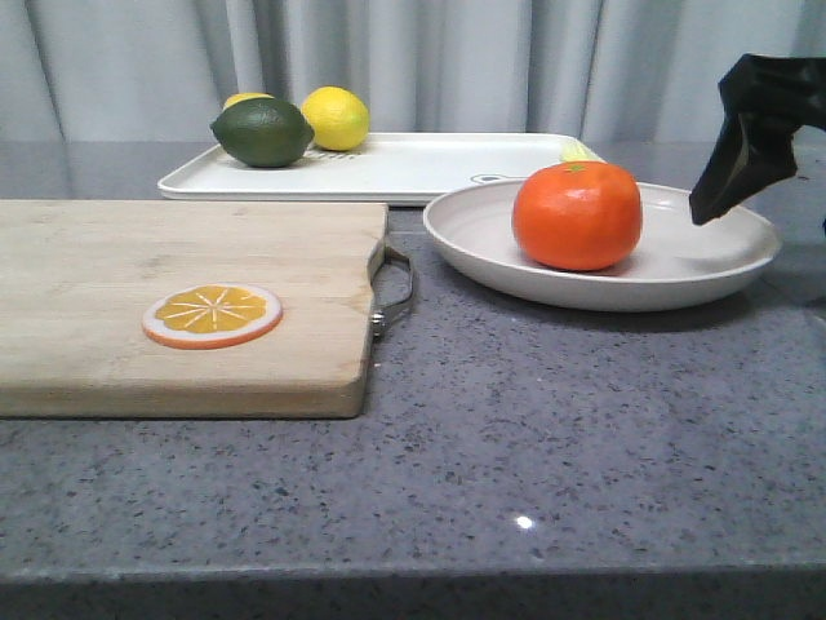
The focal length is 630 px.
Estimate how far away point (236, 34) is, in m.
0.718
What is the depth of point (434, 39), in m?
0.793
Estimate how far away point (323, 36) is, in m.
0.747
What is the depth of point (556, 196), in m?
0.332
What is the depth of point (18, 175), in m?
0.757
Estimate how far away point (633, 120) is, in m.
0.785
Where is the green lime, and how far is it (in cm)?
(258, 132), 57.4 cm
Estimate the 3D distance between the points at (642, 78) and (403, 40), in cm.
29.2
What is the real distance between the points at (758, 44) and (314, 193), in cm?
58.4
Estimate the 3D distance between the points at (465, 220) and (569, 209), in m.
0.112
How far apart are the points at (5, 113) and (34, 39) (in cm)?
9.0
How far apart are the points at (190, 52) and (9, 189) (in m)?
0.277
